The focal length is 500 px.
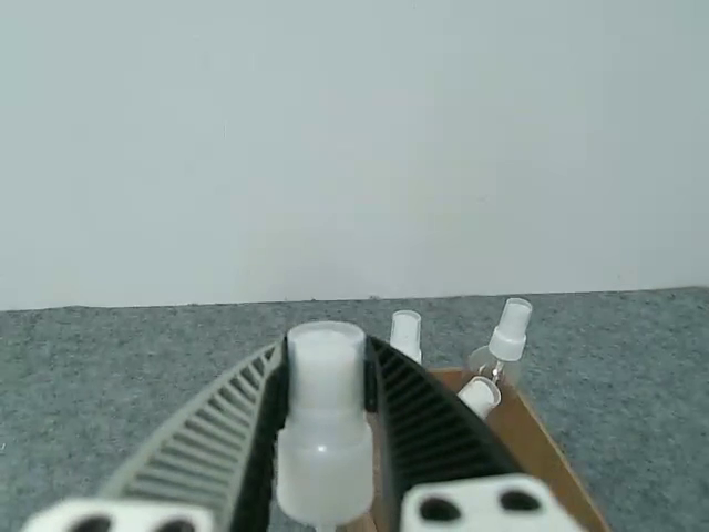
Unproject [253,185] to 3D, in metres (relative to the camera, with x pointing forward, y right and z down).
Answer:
(0.445, -0.090, -0.076)

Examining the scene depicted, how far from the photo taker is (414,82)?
437mm

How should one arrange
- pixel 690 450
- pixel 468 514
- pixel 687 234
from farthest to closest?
pixel 687 234
pixel 690 450
pixel 468 514

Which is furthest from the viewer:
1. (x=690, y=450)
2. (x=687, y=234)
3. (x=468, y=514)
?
(x=687, y=234)

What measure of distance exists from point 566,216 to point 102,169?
0.457 metres

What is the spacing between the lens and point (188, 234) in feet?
1.478

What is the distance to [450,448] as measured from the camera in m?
0.087

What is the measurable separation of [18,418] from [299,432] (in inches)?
12.47

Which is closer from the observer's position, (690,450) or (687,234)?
(690,450)

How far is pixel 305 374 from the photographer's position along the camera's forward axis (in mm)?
124

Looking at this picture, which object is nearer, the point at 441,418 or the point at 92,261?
the point at 441,418

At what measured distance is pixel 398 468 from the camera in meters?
0.084

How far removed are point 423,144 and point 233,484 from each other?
42.4 cm

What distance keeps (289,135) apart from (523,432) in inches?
11.91

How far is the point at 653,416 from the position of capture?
41.9 cm

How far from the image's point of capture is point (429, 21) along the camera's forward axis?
0.414m

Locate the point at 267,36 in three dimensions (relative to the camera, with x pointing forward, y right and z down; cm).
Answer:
(39.9, -6.9, -18.7)

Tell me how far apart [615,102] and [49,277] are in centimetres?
54.8

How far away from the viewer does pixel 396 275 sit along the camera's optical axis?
52.5cm

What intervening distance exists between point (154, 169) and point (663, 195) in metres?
0.527

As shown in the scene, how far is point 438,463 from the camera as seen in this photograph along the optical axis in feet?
0.275

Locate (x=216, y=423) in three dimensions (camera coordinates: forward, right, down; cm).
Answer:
(9.4, -2.6, 2.9)
